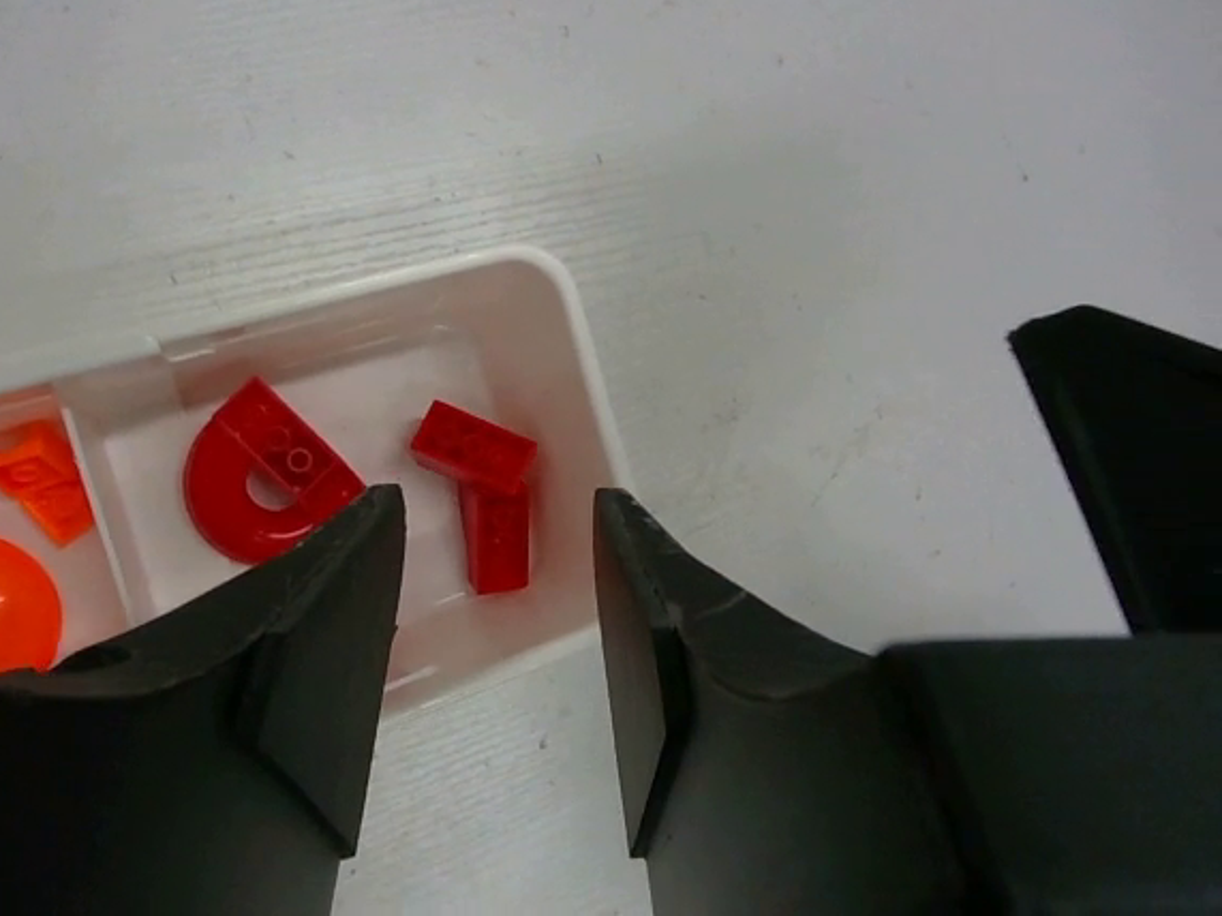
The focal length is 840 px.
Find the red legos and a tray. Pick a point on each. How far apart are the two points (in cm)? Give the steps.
Red legos: at (474, 448), depth: about 23.3 cm
Tray: at (583, 371), depth: about 20.6 cm
Gap across the image: about 3.5 cm
Depth gap = 23.3 - 20.6 = 2.7 cm
Total distance = sqrt(gap across the image^2 + depth gap^2) = sqrt(3.5^2 + 2.7^2) = 4.4 cm
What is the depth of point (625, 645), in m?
0.111
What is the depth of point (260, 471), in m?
0.225
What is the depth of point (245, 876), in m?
0.073
